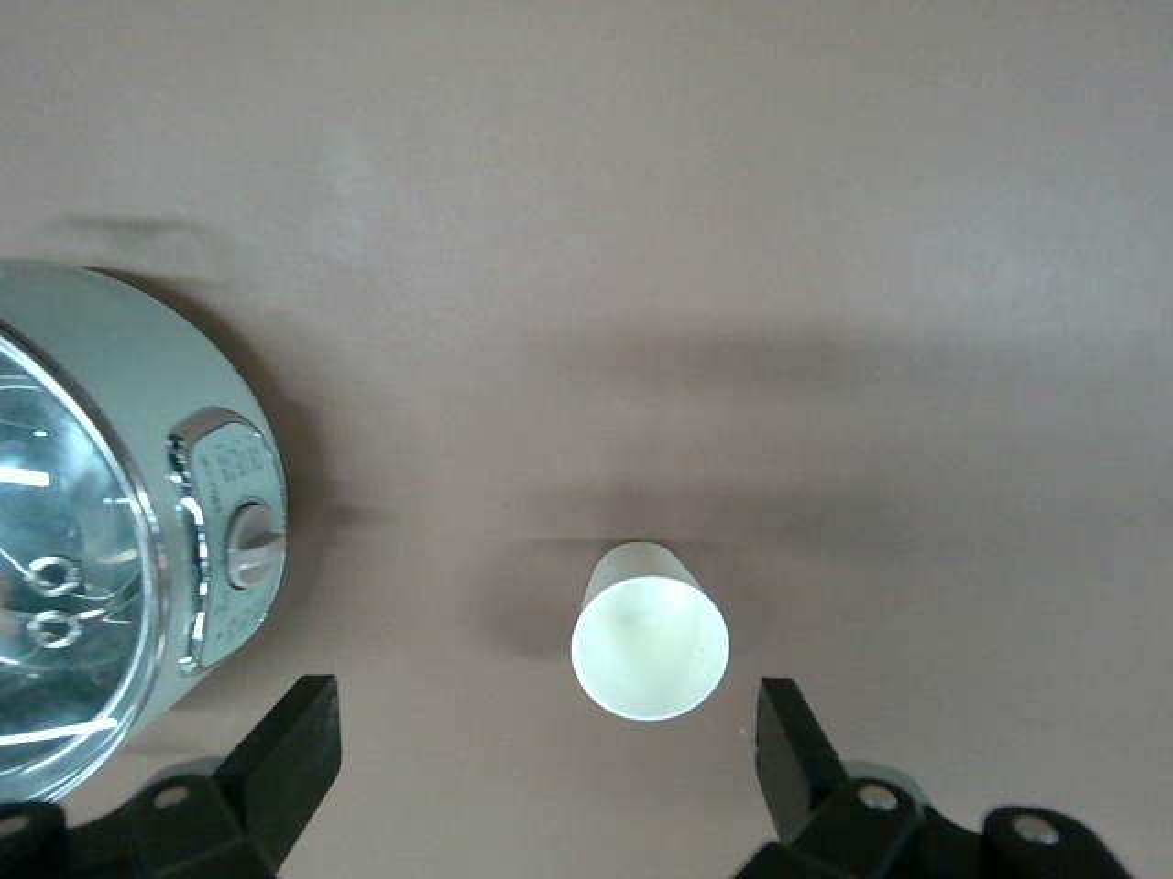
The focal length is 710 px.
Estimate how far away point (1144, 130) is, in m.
0.379
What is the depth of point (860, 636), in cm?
43.4
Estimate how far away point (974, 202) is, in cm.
38.4
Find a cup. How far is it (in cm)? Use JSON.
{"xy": [673, 660], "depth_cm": 34.8}
